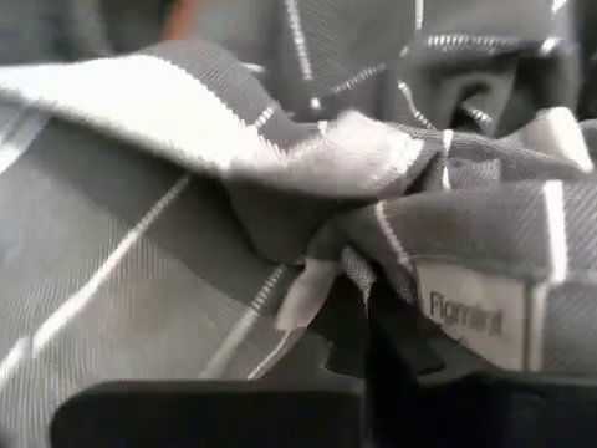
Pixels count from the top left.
- How far is it from the point at column 474, row 382 over to the point at column 27, row 121 (centimeters)?
= 14.3
- How far is it from the point at column 544, row 427 over to the point at column 419, row 225 (centimeters)?
= 6.0
- How far is it from the point at column 330, row 349 over to the point at column 107, row 162 (centimeters)?
= 9.5
- What depth would a depth sensor at the camera report for the point at column 330, row 349 (centimeters)?
= 6.6
- Of the point at column 107, row 162 and the point at column 389, row 181, which lies nearer to the camera?
= point at column 389, row 181
